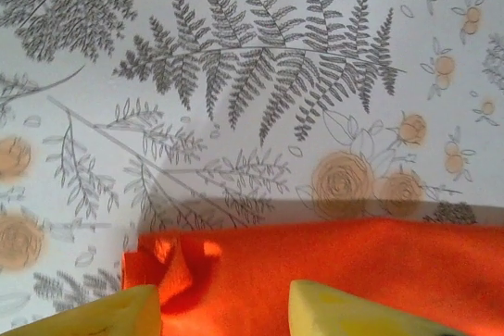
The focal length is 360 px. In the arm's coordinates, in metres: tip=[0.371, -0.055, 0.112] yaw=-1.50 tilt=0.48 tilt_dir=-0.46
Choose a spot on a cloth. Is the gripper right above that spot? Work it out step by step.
Cloth: pixel (221, 280)
Spot straight below the gripper: (181, 236)
Gap right in the picture ≈ 0.018 m
Gap up in the picture ≈ -0.020 m
Picture right, in the arm's axes = (cos(yaw), sin(yaw)) = (cos(-1.50), sin(-1.50)) = (0.071, -0.997)
Picture up, in the arm's axes = (-sin(yaw), cos(yaw)) = (0.997, 0.071)
Move = gap right * picture right + gap up * picture up = 0.018 * (0.071, -0.997) + (-0.020) * (0.997, 0.071) = (-0.019, -0.019) m
Target = tip + move = (0.371, -0.055) + (-0.019, -0.019) = (0.352, -0.074) m
Length of the move = sqrt((-0.019)^2 + (-0.019)^2) = 0.027 m
Lined up (within 0.02 m)? 0.027 >= 0.02, so no
